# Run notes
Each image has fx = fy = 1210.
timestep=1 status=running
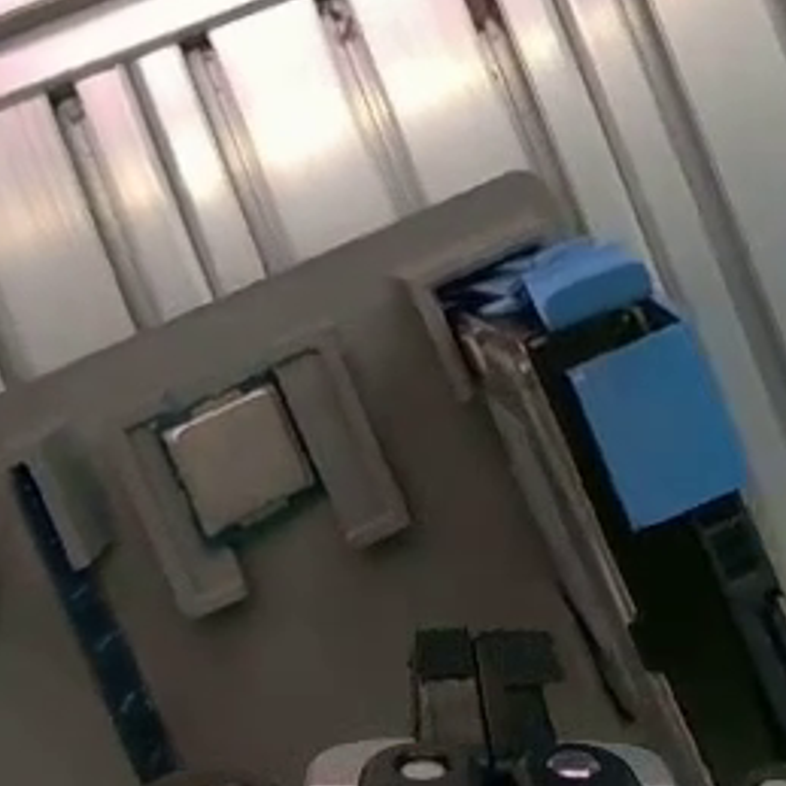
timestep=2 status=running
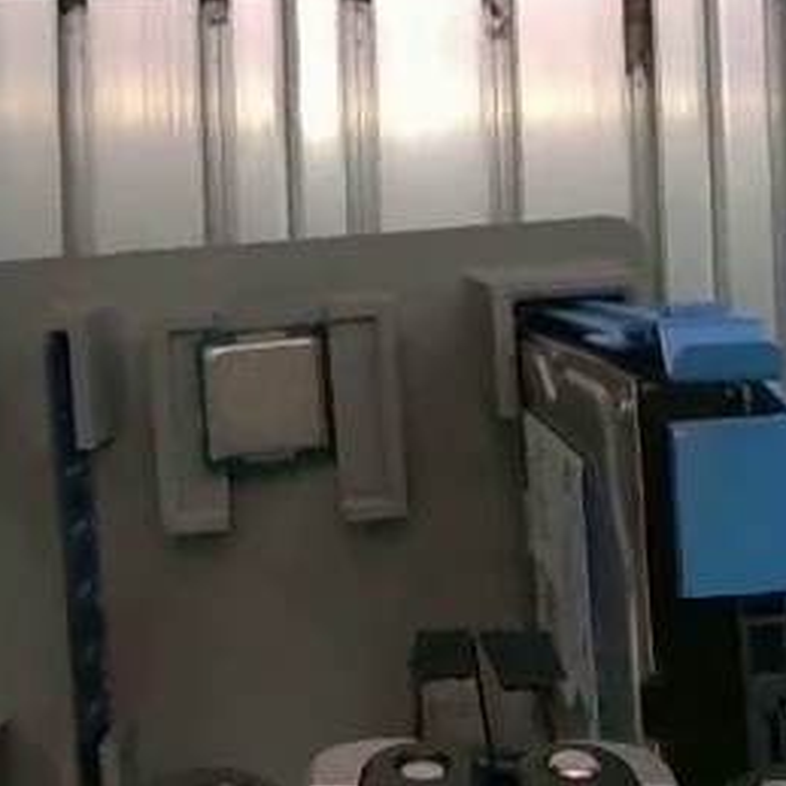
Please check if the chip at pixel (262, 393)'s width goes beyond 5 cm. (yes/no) no
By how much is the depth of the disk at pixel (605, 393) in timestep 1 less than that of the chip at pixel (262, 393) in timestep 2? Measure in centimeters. 13.9 cm
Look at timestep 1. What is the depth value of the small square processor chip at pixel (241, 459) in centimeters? 31.9 cm
